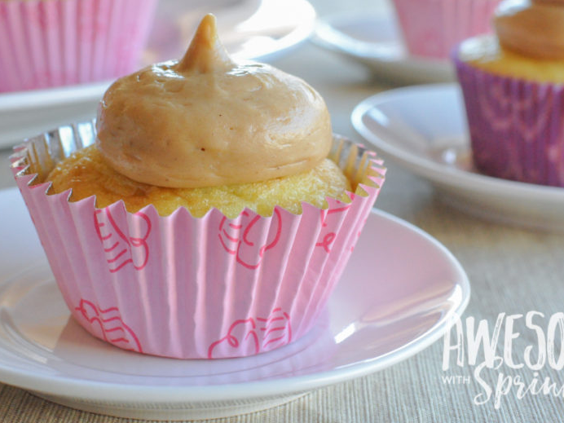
[INFO] closer to viewer the peanut butter frosting swirl near [211, 120] vs the blurred background cupcake near [53, 11]: peanut butter frosting swirl
[INFO] width of the cupcake on plate near [200, 206] in scene (centimeters): 6.9
[INFO] breadth of the peanut butter frosting swirl near [211, 120] (centimeters): 4.6
[INFO] the cupcake on plate near [200, 206] z-depth (centimeters): 26.3
